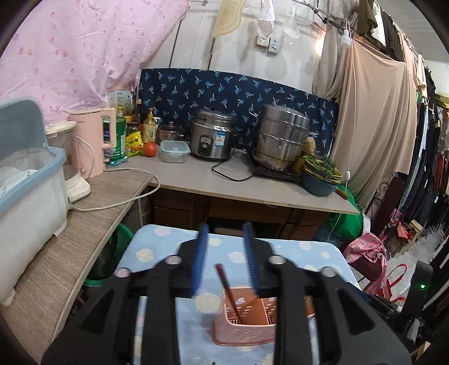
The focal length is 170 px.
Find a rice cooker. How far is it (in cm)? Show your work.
Position in the image: (212, 138)
Opposite edges: (191, 132), (236, 136)
Apparent size = √((236 - 191)² + (136 - 132)²) = 45 px
Real size ≈ 24.3 cm
Depth = focal length · real size / apparent size = 170 · 24.3 / 45 = 91.8 cm
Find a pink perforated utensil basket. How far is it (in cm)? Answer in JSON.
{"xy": [258, 312], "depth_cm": 21.5}
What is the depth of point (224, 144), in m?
0.90
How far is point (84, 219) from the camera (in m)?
0.33
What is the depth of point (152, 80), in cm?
95.9
